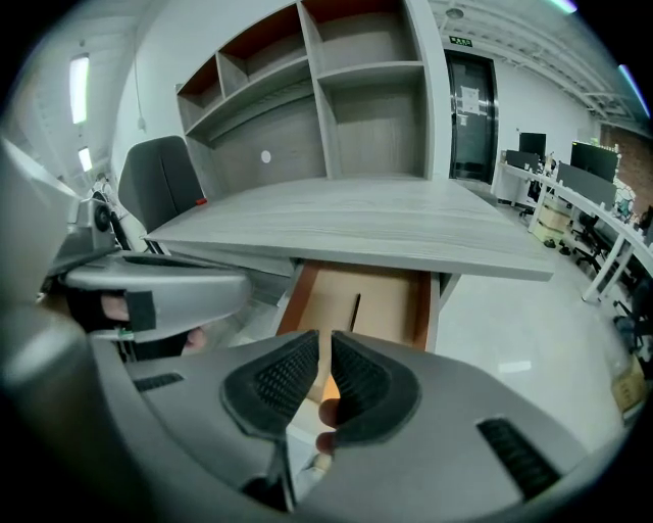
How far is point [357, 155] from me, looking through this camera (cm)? about 43.0 cm
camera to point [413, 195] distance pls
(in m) about 0.215 m
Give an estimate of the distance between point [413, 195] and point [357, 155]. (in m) about 0.312 m
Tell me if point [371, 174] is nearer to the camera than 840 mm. yep
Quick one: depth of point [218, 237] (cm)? about 19.5 cm
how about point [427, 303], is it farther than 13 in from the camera nope
